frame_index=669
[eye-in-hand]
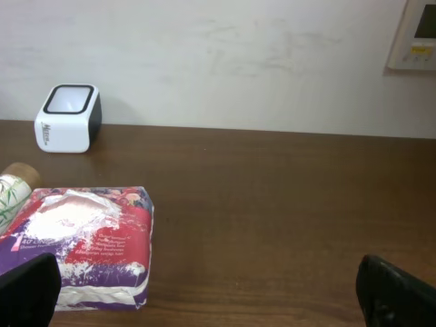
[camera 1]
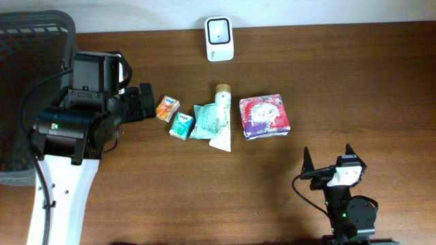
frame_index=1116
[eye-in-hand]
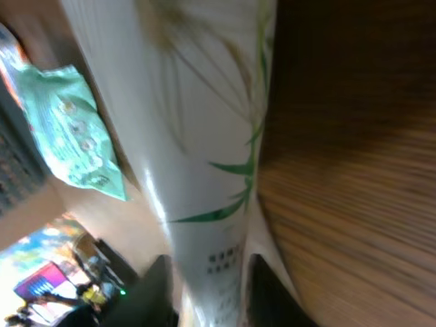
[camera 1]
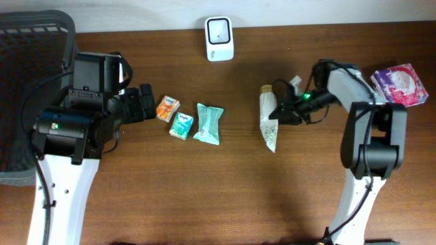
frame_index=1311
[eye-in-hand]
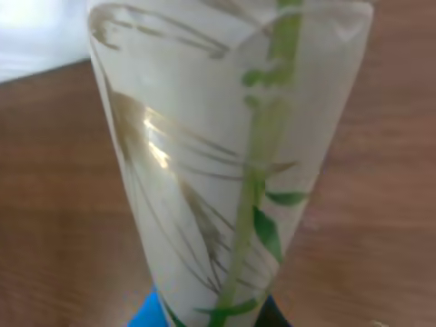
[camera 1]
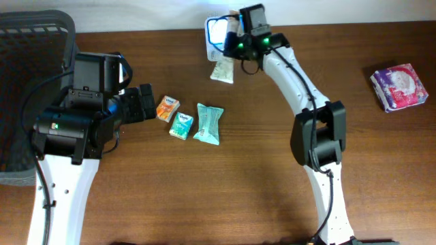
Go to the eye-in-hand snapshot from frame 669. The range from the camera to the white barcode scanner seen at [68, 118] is 48.0 centimetres.
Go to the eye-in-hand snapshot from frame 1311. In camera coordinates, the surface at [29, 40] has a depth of 27.4 centimetres.
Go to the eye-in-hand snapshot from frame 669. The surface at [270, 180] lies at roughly 46.8 centimetres from the camera.
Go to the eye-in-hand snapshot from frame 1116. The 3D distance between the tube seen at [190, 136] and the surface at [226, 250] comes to 3.6 centimetres.
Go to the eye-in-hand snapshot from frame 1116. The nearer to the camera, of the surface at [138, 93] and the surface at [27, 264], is the surface at [138, 93].
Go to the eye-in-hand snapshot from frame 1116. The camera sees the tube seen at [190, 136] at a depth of 7.1 centimetres.
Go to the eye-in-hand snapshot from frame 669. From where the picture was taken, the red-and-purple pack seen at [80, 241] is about 24.7 centimetres away.
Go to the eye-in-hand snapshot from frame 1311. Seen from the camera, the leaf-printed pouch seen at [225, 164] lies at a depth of 17.6 centimetres.
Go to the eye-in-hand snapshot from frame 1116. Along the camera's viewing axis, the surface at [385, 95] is 7.2 centimetres out.
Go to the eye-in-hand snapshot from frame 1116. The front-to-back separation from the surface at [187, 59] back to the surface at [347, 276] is 5.2 centimetres.
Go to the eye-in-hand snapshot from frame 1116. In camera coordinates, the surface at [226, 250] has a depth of 8.6 centimetres.
